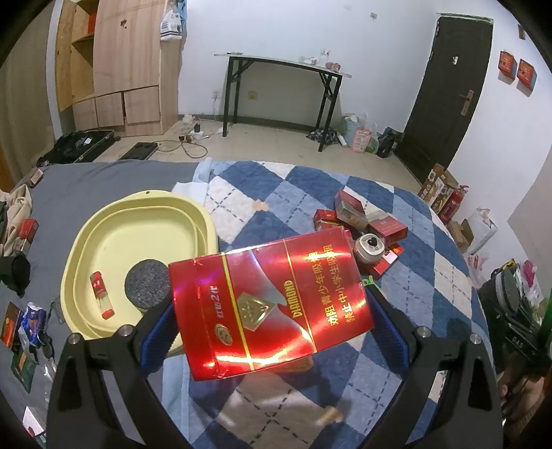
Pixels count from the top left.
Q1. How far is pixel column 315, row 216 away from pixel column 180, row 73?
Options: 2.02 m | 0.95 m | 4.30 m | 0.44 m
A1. 2.02 m

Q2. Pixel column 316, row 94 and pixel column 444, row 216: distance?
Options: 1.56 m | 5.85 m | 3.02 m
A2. 1.56 m

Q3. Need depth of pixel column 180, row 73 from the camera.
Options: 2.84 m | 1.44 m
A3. 1.44 m

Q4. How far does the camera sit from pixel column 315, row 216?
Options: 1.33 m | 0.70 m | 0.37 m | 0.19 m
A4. 0.37 m

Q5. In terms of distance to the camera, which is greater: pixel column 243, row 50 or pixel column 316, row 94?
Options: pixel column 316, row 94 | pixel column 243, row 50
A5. pixel column 316, row 94

